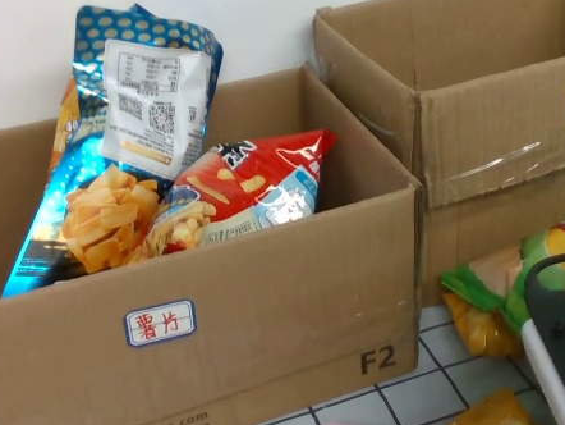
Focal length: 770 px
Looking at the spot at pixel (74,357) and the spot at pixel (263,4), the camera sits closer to the spot at pixel (74,357).
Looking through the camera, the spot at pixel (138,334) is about 434 mm away.
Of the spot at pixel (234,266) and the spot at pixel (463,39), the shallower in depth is the spot at pixel (234,266).
